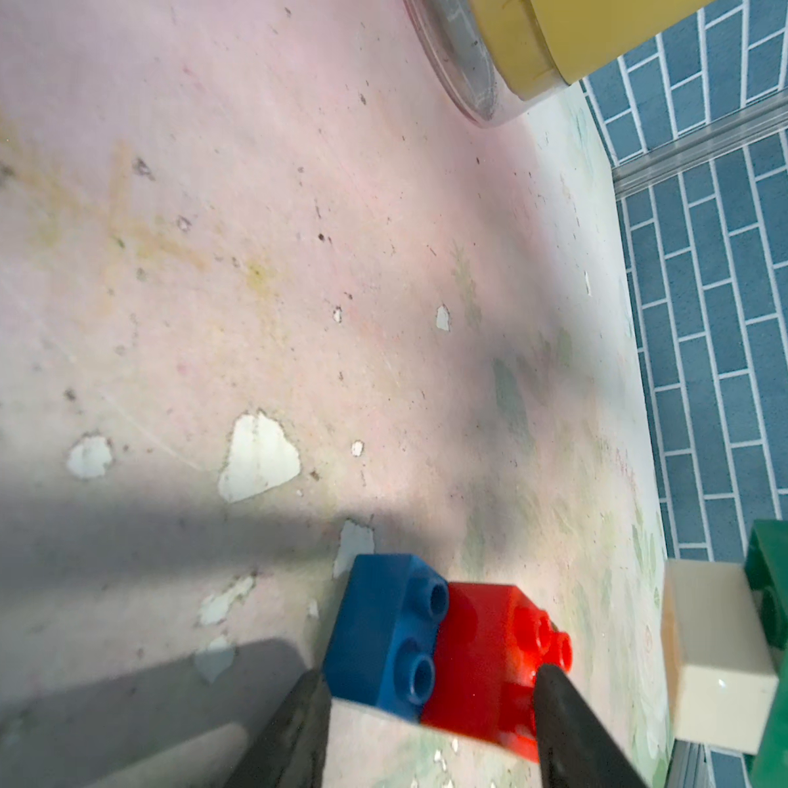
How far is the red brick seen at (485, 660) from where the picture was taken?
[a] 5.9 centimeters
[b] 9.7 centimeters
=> [b] 9.7 centimeters
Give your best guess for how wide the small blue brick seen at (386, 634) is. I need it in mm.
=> 24 millimeters
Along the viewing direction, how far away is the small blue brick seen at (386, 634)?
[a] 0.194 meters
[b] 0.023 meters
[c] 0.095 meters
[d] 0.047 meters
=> [c] 0.095 meters
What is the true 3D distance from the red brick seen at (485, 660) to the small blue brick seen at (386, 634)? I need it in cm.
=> 2.3 centimeters
